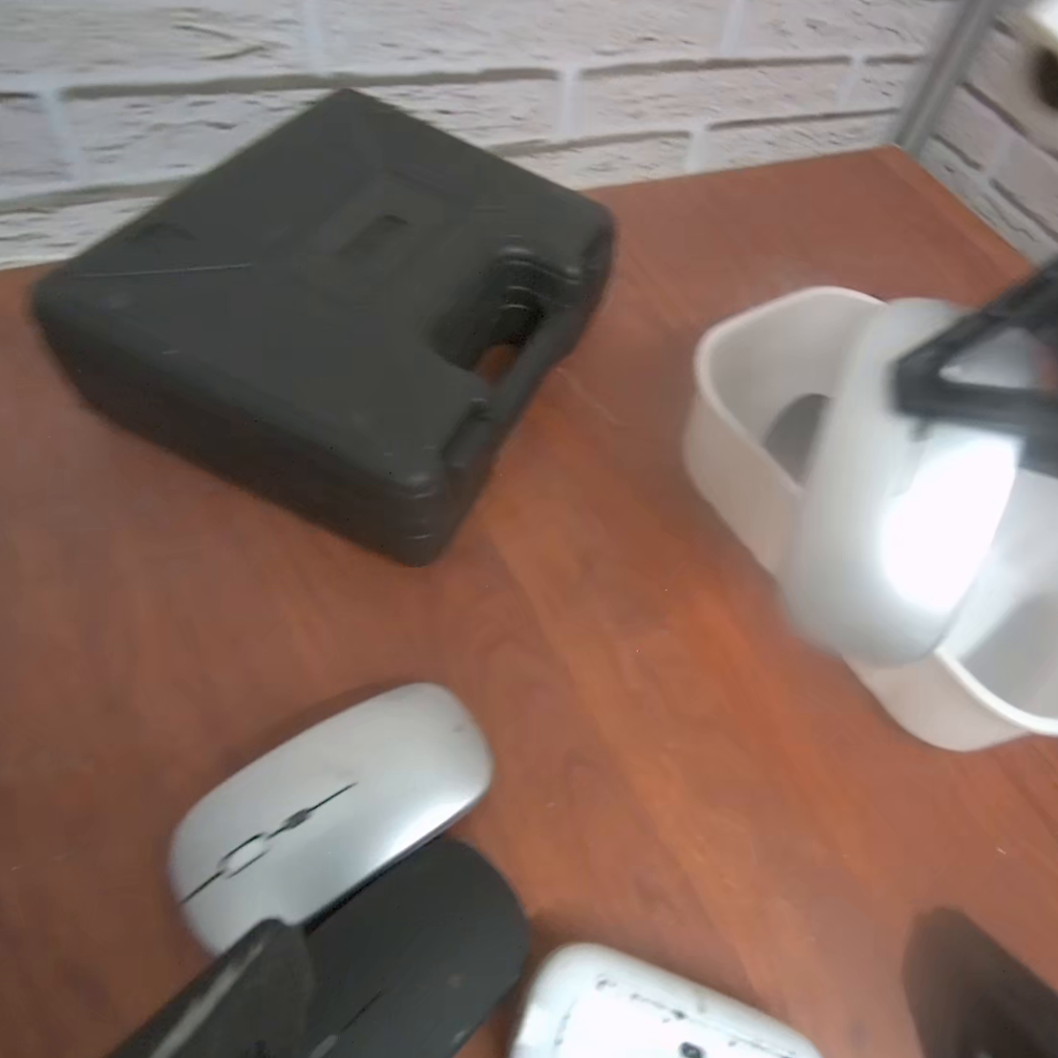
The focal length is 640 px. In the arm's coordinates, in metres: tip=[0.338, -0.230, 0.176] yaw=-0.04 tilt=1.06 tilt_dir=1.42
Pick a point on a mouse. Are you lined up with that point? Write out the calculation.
Mouse: at (383, 773)
Where the gripper would land if it went straight down: (531, 981)
Offset right in the picture: about -0.058 m
Offset up in the picture: about 0.061 m
Picture right, in the arm's axes = (cos(yaw), sin(yaw)) = (cos(-0.04), sin(-0.04)) = (0.999, -0.040)
Picture up, in the arm's axes = (-sin(yaw), cos(yaw)) = (0.040, 0.999)
Move = offset right * picture right + offset up * picture up = -0.058 * (0.999, -0.040) + 0.061 * (0.040, 0.999) = (-0.056, 0.063) m
Goal = tip + move = (0.338, -0.230) + (-0.056, 0.063) = (0.282, -0.167) m
Distance to move = sqrt((-0.056)^2 + 0.063^2) = 0.084 m
Lined up (within 0.02 m)? 0.084 >= 0.02, so no
